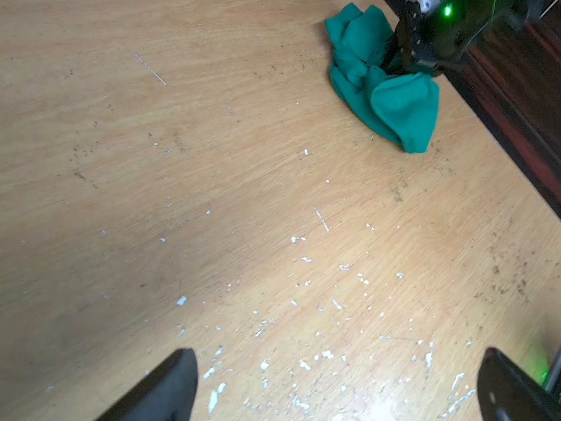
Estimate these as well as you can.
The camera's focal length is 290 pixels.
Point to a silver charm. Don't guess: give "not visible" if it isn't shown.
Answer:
not visible
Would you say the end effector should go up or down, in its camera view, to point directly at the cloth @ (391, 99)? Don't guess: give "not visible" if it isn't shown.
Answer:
up
